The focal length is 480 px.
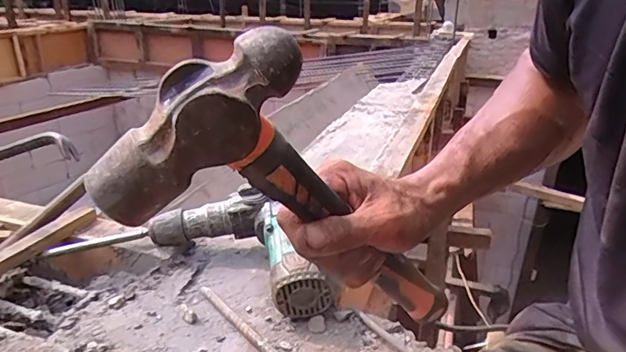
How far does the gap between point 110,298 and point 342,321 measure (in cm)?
32.9

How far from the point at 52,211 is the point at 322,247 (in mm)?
689

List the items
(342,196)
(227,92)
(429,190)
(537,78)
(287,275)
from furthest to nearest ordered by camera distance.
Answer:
(287,275)
(537,78)
(429,190)
(342,196)
(227,92)

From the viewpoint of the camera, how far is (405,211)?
32.4 centimetres

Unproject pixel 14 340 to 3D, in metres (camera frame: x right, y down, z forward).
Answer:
(-0.353, 0.195, 0.566)

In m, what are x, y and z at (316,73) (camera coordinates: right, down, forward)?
(0.023, -0.595, 2.777)

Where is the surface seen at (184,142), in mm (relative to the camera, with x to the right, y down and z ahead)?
(-58, -15, 217)

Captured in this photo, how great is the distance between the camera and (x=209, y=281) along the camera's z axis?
0.708 m

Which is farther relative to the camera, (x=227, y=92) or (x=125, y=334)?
(x=125, y=334)

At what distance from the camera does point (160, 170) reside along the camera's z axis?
8.66 inches

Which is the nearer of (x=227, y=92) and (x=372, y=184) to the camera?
(x=227, y=92)

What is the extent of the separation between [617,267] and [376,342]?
0.382 m

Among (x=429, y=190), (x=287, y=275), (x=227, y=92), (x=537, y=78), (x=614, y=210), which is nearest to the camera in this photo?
(x=227, y=92)

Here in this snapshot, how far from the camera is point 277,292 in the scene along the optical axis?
0.595m

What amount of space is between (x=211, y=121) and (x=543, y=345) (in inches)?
13.45

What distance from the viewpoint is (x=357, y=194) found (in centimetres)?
32.6

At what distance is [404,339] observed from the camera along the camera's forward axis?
604mm

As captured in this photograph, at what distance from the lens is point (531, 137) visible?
0.402m

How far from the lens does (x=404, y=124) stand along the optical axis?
1.412 m

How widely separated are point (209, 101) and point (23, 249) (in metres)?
0.662

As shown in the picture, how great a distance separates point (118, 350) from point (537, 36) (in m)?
0.559

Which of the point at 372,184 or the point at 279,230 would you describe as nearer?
the point at 372,184

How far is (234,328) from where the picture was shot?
0.621 m
